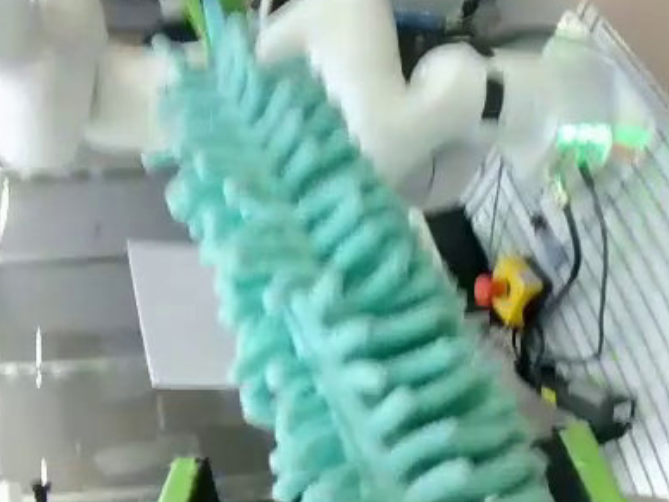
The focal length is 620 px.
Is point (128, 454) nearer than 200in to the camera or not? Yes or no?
Yes
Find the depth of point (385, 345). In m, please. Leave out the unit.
0.184
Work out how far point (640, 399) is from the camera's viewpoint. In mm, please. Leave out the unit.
707
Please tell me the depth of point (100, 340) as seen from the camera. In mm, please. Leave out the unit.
3141
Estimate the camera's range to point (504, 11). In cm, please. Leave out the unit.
215.6
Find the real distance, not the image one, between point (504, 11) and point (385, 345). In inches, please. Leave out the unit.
89.3
